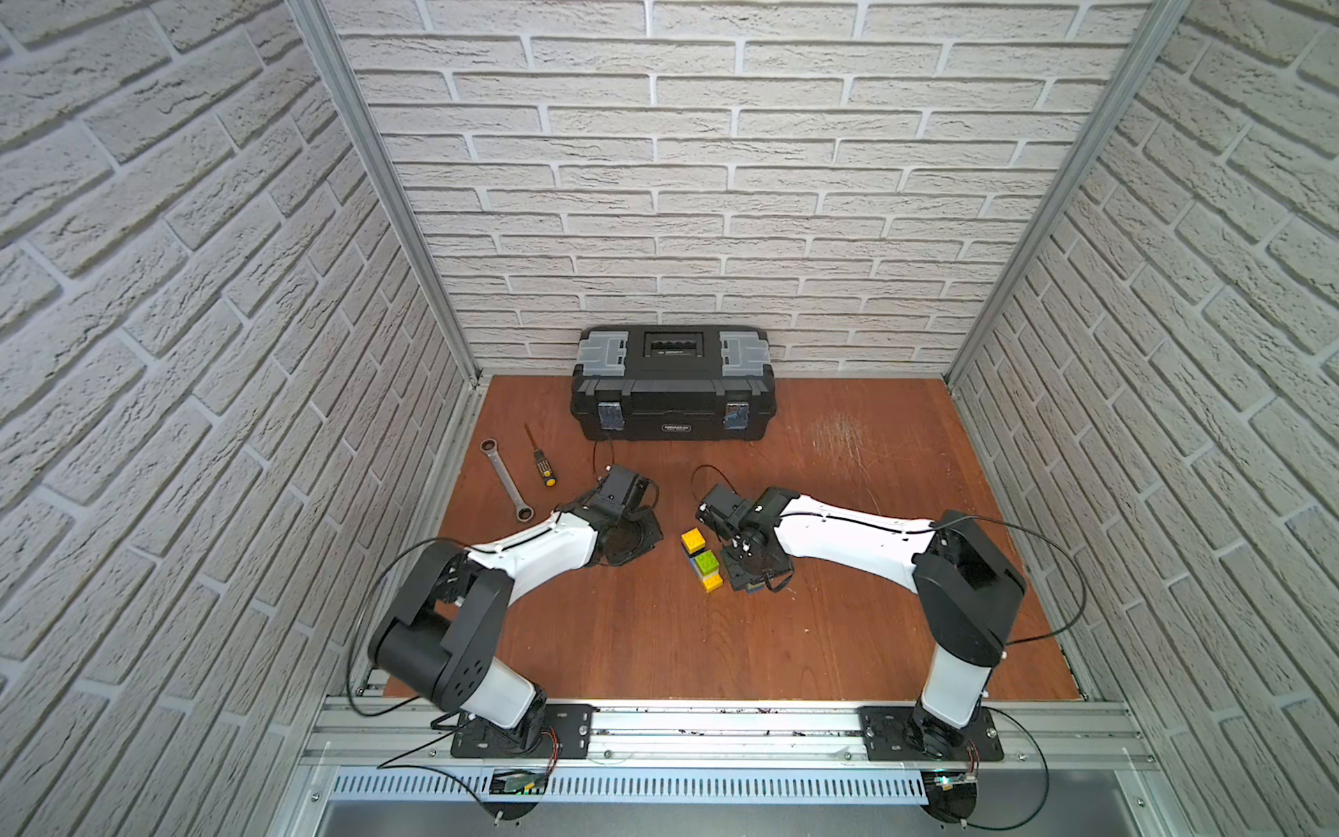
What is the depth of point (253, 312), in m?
0.629
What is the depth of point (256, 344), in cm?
63.3
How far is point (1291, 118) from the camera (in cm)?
56.1
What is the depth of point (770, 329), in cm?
116.4
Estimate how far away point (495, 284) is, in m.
1.086
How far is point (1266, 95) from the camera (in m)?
0.585
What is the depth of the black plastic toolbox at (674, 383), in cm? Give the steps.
Edge pixels: (674, 325), (674, 441)
True span ~ 24.3 cm
Span in pixels = 441 - 325 = 116 px
Focal length ~ 510 px
Depth = focal length * true span / span in pixels = 510 * 24.3 / 116 = 106.8 cm
